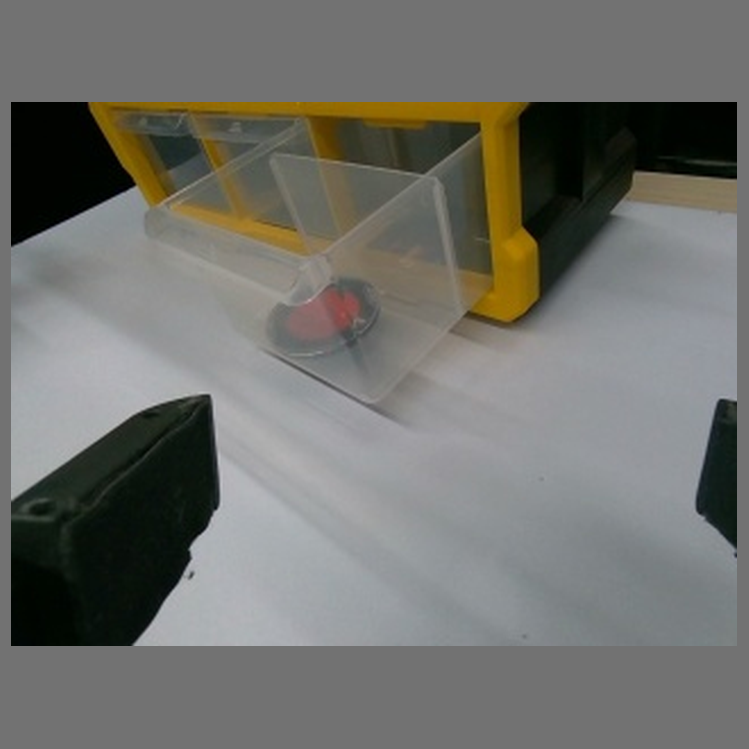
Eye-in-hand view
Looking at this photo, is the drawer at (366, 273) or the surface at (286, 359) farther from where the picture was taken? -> The surface at (286, 359)
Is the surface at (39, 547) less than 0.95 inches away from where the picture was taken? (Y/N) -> N
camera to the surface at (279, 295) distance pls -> Roughly 6.9 inches
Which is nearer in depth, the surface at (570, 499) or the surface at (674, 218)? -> The surface at (570, 499)
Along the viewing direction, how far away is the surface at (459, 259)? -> Roughly 8.9 inches
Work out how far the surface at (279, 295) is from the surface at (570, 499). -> Roughly 5.3 inches
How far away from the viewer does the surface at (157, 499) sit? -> Roughly 2.9 inches
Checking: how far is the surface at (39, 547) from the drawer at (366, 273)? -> Roughly 5.7 inches
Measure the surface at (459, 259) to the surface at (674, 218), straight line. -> Roughly 7.1 inches
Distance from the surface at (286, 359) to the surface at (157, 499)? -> Roughly 7.9 inches
